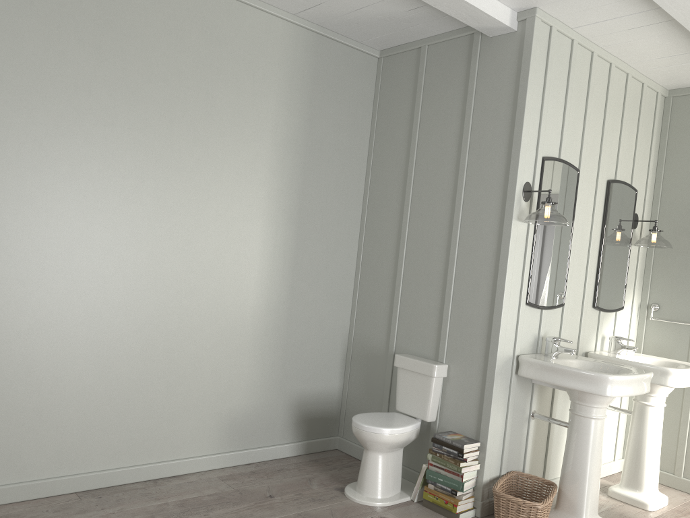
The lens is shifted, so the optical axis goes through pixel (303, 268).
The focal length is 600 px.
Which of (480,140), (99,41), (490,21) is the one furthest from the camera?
(480,140)

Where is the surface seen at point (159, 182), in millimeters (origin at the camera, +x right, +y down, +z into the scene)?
(-773, -461, 3198)

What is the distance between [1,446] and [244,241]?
1.65m

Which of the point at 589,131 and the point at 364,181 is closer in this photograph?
the point at 589,131

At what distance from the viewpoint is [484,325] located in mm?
3325

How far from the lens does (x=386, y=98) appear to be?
4.04 m

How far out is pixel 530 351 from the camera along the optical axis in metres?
3.46

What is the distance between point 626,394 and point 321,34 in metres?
2.72

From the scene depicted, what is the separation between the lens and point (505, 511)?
10.1 feet

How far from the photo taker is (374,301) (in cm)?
400

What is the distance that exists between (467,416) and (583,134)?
1837 millimetres

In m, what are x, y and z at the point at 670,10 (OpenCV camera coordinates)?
(1.77, -1.24, 2.86)

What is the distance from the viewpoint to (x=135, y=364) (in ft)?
10.5

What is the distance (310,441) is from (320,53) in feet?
8.34

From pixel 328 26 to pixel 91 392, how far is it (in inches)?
102

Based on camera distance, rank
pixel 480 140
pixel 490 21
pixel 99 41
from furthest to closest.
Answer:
pixel 480 140 → pixel 490 21 → pixel 99 41

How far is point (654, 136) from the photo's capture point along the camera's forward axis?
4.22m

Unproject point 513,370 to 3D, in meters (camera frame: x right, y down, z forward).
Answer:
(1.18, 0.57, 3.34)

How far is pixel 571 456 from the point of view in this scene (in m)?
3.24

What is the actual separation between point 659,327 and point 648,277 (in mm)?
362

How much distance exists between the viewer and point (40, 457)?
2936 mm

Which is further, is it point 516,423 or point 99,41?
point 516,423

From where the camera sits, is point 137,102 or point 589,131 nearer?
point 137,102
